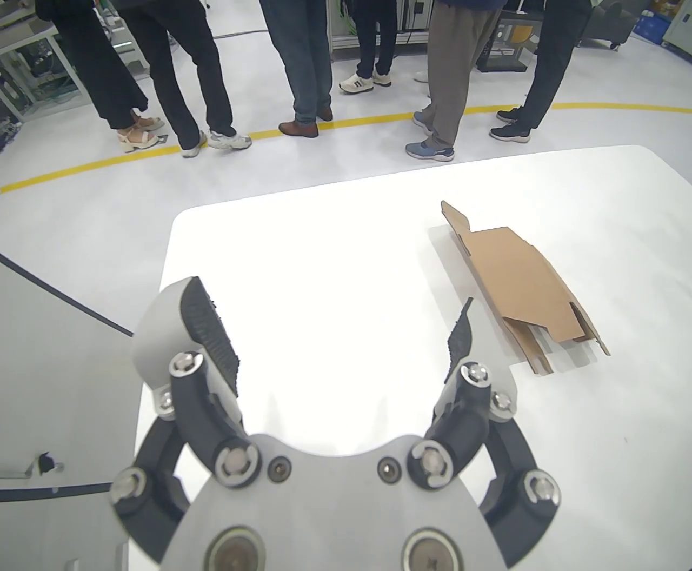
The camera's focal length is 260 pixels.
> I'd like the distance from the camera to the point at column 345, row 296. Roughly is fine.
approximately 339 millimeters
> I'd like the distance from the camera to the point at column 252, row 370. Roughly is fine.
approximately 291 millimeters
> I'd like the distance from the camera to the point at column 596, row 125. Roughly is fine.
approximately 1705 millimeters
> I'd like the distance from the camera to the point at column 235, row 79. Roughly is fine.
approximately 2212 millimeters
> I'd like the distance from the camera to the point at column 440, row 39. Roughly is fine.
approximately 1007 millimeters
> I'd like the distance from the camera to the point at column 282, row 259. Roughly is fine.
approximately 375 millimeters
